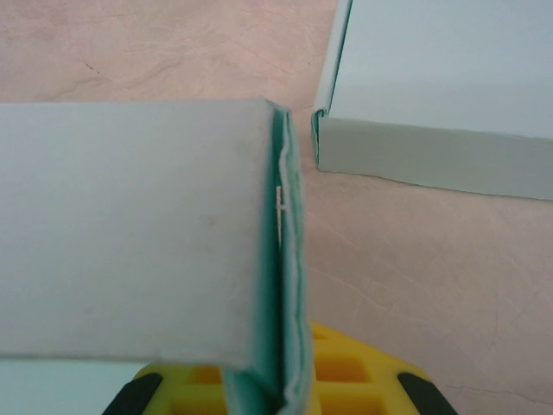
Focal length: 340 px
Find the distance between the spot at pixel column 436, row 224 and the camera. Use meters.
The spot at pixel column 436, row 224 sits about 0.160 m away.
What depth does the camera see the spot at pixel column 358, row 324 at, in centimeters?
Depth: 14.4 cm.
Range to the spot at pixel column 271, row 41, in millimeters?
That's 232 mm.
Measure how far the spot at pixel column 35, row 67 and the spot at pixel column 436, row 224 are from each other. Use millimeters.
292 mm or so.
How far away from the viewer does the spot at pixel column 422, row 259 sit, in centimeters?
15.3 cm from the camera.
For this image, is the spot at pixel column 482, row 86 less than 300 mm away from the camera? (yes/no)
yes
